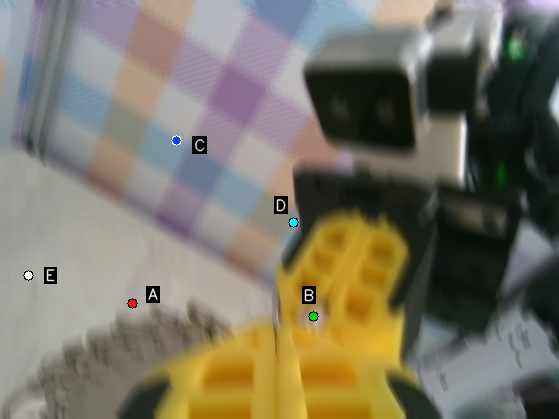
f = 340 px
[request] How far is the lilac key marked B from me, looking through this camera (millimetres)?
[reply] 113 mm.
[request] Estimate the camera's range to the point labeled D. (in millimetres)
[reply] 725 mm.
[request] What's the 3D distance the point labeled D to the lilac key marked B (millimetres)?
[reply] 612 mm.
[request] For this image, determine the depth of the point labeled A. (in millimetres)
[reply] 532 mm.
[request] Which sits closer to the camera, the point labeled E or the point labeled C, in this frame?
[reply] The point labeled E.
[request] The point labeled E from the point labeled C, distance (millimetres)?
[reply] 348 mm.
